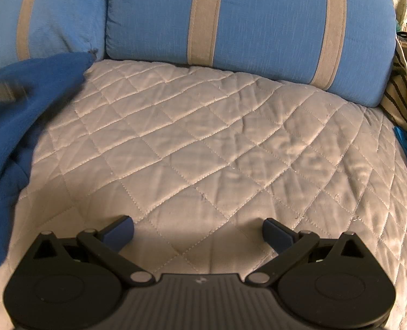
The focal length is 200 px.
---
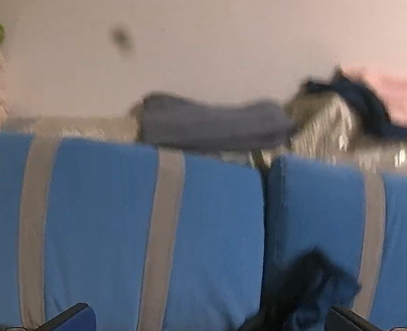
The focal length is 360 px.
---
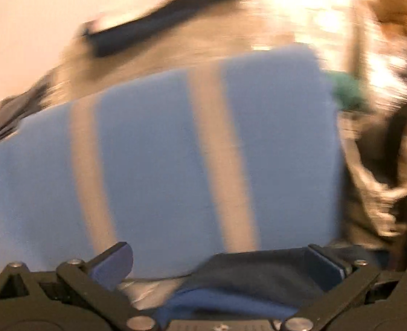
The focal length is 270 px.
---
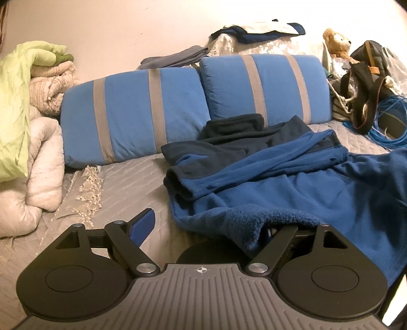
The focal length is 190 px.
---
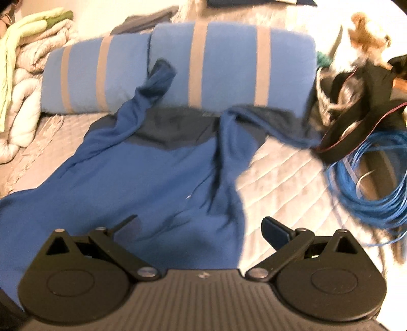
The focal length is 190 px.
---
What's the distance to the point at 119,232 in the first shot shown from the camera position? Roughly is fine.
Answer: 4 inches
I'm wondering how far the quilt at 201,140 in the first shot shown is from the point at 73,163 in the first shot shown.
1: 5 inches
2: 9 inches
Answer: 1
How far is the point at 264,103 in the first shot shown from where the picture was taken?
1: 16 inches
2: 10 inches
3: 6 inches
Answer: 2
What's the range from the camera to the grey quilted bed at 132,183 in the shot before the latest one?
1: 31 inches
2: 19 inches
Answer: 2
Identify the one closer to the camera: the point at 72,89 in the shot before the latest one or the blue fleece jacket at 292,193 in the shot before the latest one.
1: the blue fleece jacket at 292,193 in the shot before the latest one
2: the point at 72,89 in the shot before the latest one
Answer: 1
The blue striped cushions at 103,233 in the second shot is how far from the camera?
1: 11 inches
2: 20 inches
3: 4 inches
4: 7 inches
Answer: 2
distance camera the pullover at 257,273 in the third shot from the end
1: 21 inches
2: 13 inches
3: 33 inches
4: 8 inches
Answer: 2
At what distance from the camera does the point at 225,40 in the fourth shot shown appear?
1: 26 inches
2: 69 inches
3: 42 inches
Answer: 1
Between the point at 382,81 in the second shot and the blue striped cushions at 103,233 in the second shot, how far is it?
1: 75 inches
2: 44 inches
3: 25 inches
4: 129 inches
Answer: 3
